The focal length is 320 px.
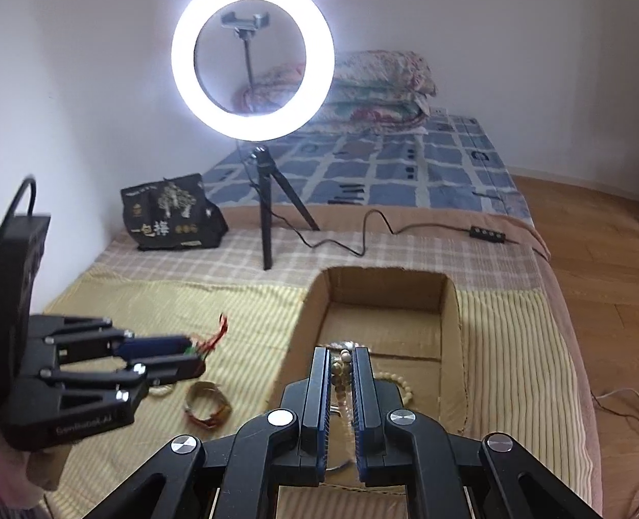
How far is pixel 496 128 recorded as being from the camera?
4.474ft

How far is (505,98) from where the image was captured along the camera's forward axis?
1.248 metres

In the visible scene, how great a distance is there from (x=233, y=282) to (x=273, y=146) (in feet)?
2.555

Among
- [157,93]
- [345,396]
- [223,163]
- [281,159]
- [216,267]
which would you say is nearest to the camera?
[345,396]

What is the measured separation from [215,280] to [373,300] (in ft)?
0.896

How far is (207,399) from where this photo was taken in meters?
0.341

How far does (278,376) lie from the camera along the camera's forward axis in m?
0.288

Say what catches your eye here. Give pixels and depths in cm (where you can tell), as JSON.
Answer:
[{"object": "bead strand", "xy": [342, 374]}, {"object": "yellow striped cloth", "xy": [142, 304], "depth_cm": 49.4}]

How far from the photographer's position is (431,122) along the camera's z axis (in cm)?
124.7

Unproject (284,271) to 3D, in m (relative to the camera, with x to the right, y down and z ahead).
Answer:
(-0.057, 0.020, 0.517)

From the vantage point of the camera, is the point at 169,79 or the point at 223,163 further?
the point at 223,163

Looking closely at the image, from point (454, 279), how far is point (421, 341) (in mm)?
141

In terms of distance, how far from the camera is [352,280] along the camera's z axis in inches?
16.04

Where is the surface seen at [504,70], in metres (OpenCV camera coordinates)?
(0.896, -0.964, 1.159)

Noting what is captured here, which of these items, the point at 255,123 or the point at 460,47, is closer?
the point at 255,123

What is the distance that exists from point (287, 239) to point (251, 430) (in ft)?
1.728

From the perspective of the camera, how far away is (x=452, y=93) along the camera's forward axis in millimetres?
1337

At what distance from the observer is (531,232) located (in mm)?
522
